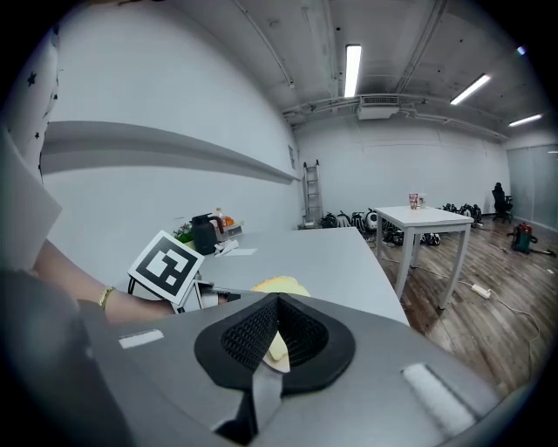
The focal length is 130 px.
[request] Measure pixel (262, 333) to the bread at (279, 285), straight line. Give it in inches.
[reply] Somewhere around 6.3 in.
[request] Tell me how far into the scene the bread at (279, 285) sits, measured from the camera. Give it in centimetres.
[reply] Depth: 23.5 cm.
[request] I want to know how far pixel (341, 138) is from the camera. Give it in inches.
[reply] 112.6 in.
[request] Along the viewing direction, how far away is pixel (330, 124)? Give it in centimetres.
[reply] It's about 287.1 cm away.
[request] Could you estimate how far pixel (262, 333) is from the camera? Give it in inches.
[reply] It's 3.1 in away.
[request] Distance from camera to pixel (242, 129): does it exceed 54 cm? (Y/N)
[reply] Y.
